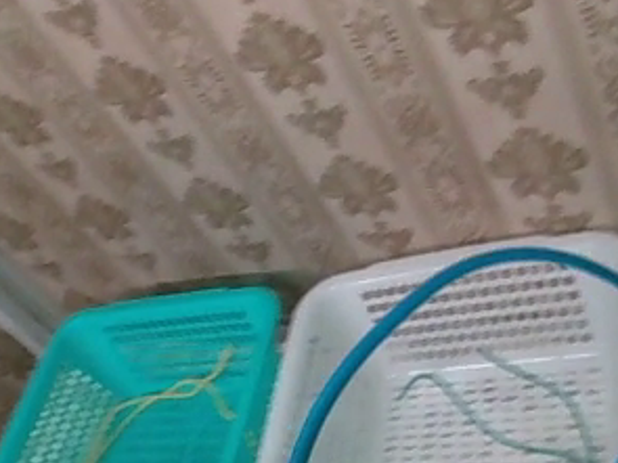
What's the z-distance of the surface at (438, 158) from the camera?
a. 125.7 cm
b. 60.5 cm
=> b
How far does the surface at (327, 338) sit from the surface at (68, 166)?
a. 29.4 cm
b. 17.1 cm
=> a
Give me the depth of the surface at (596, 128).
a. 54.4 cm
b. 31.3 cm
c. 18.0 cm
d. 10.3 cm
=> a
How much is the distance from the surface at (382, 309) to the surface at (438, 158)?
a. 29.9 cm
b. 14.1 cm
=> b
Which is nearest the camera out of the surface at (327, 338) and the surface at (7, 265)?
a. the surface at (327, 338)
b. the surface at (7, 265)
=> a
